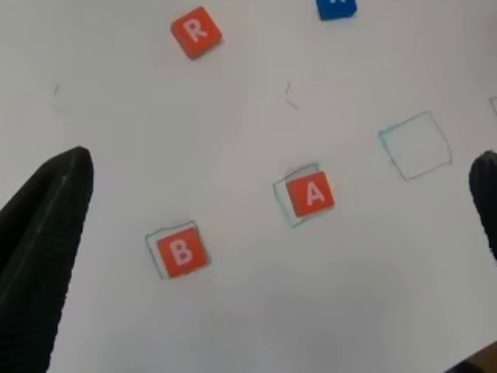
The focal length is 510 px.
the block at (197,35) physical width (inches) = 1.2
